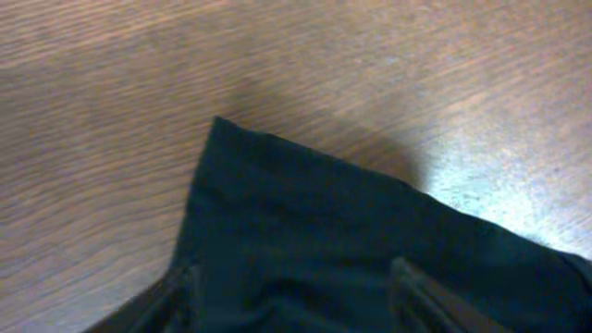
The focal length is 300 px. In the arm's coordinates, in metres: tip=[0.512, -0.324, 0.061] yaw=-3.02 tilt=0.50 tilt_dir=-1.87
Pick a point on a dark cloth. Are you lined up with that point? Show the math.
Dark cloth: at (305, 213)
Going straight down, the gripper lands at: (267, 230)
Offset right in the image ≈ 0.020 m
Offset up in the image ≈ 0.009 m
Image right, in the arm's axes = (cos(yaw), sin(yaw)) = (cos(-3.02), sin(-3.02)) = (-0.993, -0.121)
Image up, in the arm's axes = (-sin(yaw), cos(yaw)) = (0.121, -0.993)
Move = offset right × image right + offset up × image up = 0.020 × (-0.993, -0.121) + 0.009 × (0.121, -0.993) = (-0.019, -0.011) m
Target = tip + move = (0.512, -0.324) + (-0.019, -0.011) = (0.493, -0.335) m
Distance to move = √((-0.019)² + (-0.011)²) = 0.022 m
Lined up (within 0.02 m)? 0.022 ≥ 0.02, so no
